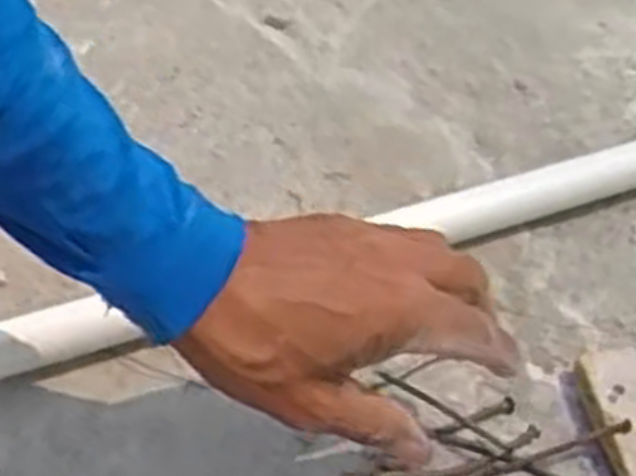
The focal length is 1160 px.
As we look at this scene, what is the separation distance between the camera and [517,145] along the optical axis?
691 mm

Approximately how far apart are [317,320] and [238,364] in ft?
0.108

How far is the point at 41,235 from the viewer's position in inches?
15.81

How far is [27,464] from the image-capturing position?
0.517 meters

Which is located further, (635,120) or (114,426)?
(635,120)

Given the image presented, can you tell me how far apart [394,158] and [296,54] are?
103mm

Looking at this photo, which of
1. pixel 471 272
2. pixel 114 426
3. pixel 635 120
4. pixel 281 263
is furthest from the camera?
pixel 635 120

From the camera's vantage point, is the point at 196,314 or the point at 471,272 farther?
the point at 471,272

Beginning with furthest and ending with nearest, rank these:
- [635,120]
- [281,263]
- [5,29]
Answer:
[635,120] > [281,263] > [5,29]

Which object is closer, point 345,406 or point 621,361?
point 345,406

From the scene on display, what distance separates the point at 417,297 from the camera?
0.432 m

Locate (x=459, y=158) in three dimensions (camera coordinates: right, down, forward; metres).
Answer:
(0.081, -0.046, 0.677)

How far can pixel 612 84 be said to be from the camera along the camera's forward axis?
2.424 feet

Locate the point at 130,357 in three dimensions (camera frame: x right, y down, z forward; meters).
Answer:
(-0.091, 0.058, 0.560)

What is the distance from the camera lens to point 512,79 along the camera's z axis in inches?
28.89

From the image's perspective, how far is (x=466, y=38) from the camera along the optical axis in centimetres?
75.9

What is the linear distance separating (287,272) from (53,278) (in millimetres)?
205

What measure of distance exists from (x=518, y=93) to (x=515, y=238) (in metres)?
0.124

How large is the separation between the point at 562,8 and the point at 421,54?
4.41 inches

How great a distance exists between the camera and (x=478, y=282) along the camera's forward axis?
47.5 cm

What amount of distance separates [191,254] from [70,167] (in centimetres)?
5.3

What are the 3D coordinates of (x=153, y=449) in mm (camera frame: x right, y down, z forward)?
(-76, 98, 528)

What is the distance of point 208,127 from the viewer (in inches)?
26.91
